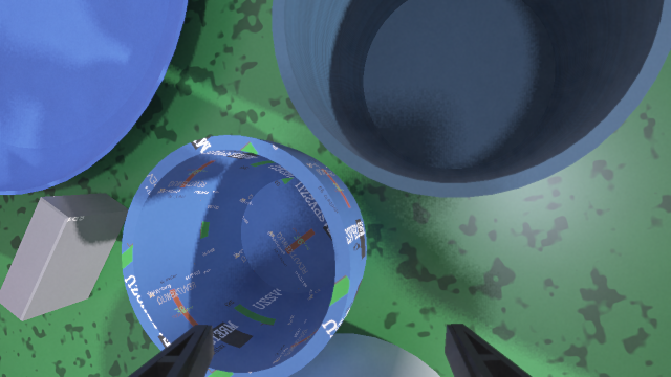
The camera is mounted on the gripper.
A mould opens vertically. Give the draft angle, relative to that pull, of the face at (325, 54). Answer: approximately 2 degrees
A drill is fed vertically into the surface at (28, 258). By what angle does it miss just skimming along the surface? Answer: approximately 90 degrees
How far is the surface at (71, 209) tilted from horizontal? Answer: approximately 90 degrees
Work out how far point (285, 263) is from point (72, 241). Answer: approximately 4 in
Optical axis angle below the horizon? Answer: approximately 75 degrees
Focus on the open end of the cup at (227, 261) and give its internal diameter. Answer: approximately 3 in
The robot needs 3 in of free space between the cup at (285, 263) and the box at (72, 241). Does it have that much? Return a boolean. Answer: false
